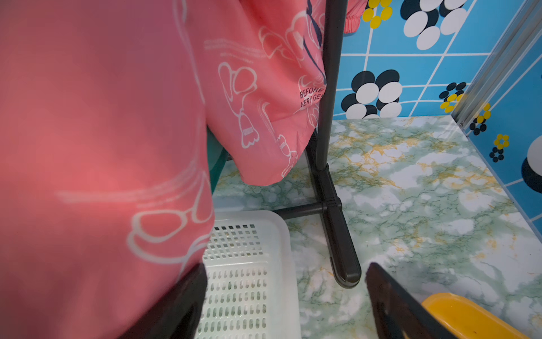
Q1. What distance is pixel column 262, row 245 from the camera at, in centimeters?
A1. 29.7 cm.

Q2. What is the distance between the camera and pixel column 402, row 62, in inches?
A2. 16.8 in.

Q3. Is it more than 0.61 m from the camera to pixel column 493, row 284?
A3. Nope.

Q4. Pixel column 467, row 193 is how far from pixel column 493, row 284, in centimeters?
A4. 15.5 cm.

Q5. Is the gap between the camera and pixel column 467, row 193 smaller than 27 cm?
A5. Nope.

